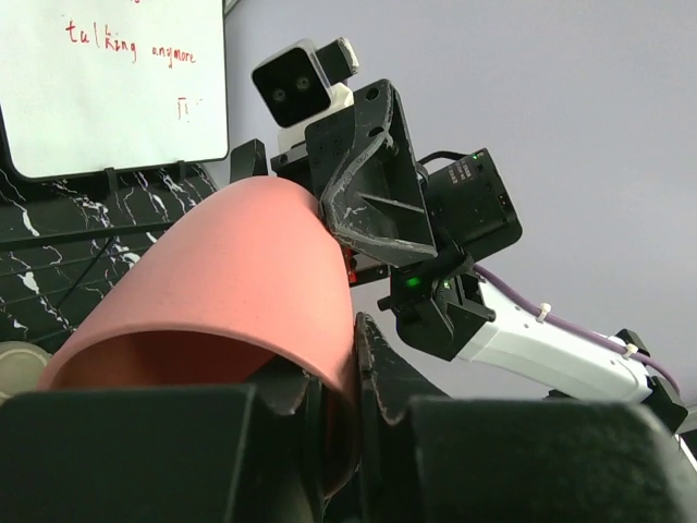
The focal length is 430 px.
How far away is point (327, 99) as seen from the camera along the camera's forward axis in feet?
0.883

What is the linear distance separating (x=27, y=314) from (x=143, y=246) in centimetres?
18.0

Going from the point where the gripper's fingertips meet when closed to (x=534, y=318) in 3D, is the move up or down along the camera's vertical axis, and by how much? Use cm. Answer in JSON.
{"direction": "down", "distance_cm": 2.7}

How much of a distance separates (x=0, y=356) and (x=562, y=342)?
445mm

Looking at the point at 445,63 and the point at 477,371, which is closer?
the point at 445,63

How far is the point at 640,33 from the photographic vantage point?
1.915ft

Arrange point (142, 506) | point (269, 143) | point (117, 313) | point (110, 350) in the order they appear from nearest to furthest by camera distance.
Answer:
point (142, 506) < point (117, 313) < point (110, 350) < point (269, 143)

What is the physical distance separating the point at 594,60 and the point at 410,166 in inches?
22.26

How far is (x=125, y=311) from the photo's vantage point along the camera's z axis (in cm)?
8.8

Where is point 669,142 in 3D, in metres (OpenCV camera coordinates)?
(0.463, -0.179, 0.609)

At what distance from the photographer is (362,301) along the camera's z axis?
0.825 meters

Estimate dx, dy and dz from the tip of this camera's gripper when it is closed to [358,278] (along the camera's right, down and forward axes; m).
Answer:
(0.007, -0.012, 0.088)

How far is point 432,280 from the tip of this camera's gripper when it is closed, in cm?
17.1

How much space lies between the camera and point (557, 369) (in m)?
0.371

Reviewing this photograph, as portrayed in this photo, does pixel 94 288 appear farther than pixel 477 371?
No

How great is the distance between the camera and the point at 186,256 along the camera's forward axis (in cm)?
10.7

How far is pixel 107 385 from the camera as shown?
0.115 m

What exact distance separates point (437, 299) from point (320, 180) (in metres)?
0.129

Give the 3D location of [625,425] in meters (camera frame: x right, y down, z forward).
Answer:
(0.021, 0.012, 0.032)

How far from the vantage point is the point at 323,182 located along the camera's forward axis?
0.244m

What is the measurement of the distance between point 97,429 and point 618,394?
444 mm

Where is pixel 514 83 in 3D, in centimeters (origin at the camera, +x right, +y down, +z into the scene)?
(25.4, -28.2, 65.2)

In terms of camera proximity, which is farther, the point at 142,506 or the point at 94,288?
the point at 94,288

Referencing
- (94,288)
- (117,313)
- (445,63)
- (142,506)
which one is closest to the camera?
(142,506)

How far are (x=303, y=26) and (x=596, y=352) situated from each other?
0.681 m

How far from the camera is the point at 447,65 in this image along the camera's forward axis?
0.677m

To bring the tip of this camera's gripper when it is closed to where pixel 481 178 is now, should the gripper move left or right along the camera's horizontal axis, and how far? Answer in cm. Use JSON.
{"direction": "right", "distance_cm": 8.8}
